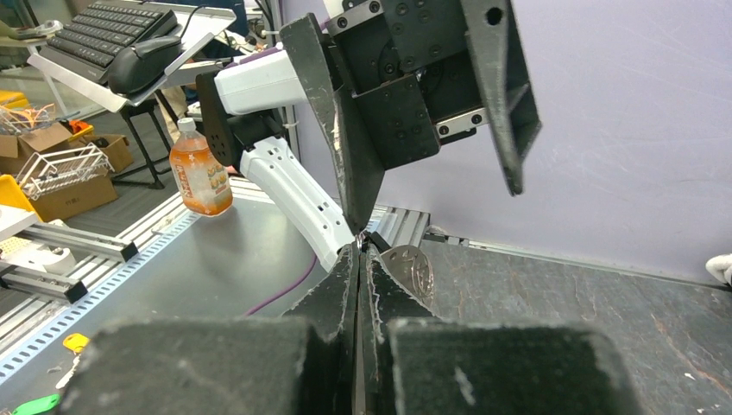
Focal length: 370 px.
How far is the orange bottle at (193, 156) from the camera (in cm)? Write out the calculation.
True span ≈ 20.0 cm
Edge pixels: (180, 120), (215, 215)
Span in the image = √((215 - 180)² + (215 - 120)²) = 101 px
Depth = focal length × true span / span in the image = 370 × 20.0 / 101 = 73.3 cm
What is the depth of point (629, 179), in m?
0.62
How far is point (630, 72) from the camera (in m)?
0.54
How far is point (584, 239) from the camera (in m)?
0.70
